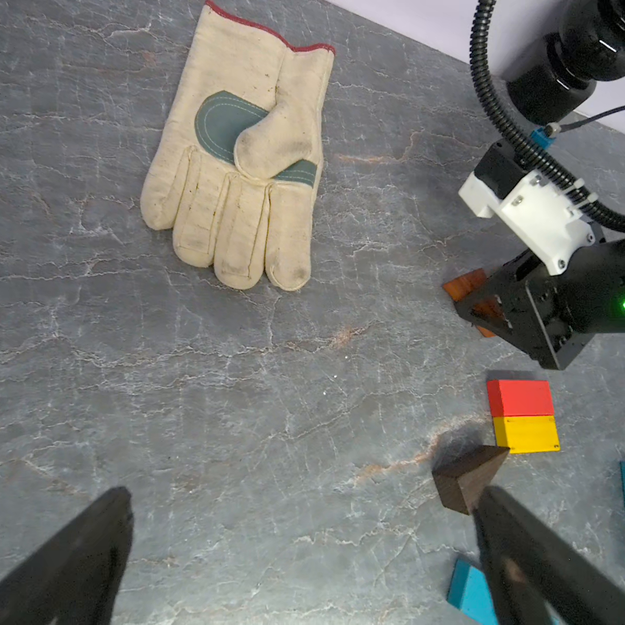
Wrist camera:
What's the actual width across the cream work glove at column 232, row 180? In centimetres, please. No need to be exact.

13 cm

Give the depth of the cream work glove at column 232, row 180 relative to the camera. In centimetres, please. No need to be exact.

29 cm

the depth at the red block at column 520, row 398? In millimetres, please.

316 mm

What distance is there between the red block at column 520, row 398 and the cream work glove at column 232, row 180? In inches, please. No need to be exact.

12 in

